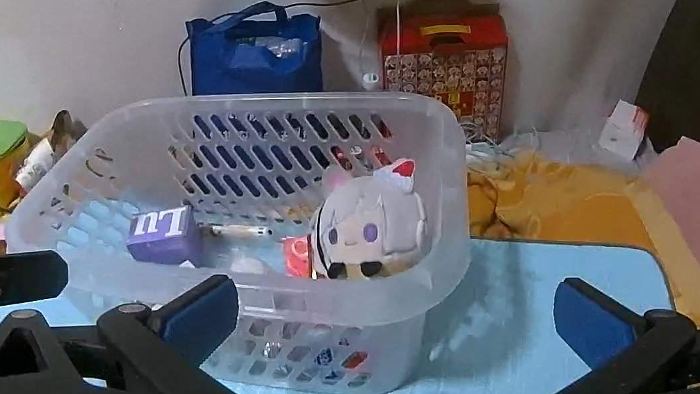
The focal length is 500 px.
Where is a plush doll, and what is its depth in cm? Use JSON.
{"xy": [371, 221], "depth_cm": 27.3}
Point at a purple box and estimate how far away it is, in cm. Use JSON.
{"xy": [160, 236], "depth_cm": 35.9}
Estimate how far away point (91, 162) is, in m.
0.34
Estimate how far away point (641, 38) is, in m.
1.08
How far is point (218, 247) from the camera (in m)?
0.40
